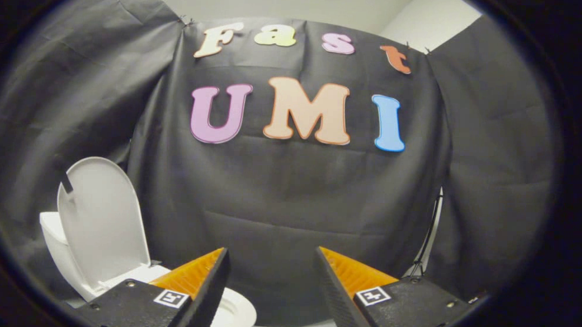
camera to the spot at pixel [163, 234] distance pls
22.7 inches
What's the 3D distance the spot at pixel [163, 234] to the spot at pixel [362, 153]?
34.1 inches
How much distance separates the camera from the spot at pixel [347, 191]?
25.9 inches
